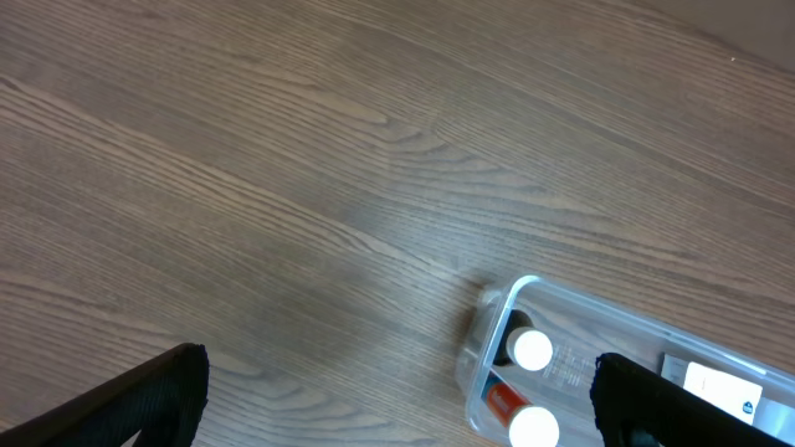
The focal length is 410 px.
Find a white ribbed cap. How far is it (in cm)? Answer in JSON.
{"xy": [526, 427], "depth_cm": 27.1}
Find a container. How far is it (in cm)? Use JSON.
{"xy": [591, 328], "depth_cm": 42.4}
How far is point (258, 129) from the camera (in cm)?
41.0
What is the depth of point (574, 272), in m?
0.429
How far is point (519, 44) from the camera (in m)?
0.449
